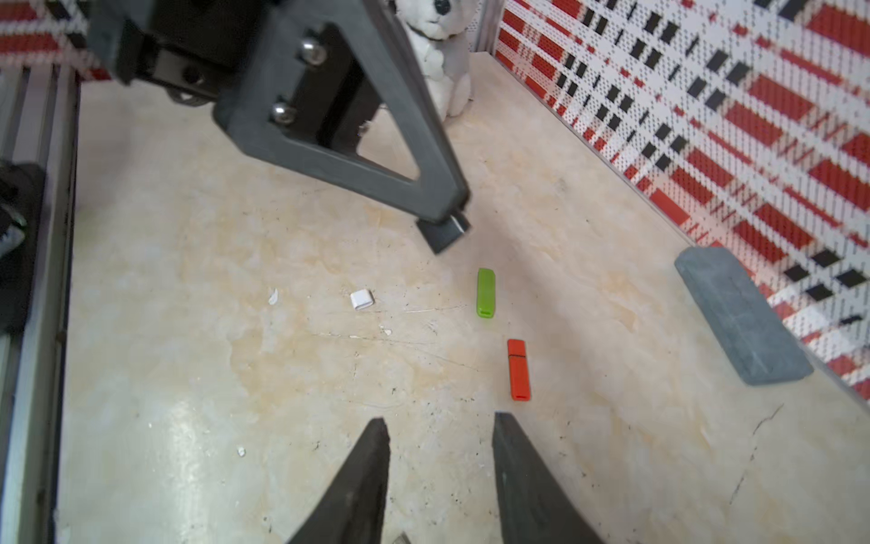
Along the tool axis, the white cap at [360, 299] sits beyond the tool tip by 204 millimeters.
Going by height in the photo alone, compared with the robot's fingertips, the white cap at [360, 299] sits higher.
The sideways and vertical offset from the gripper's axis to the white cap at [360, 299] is 81 millimeters to the left and 79 millimeters down.
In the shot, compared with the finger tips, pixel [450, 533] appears lower.
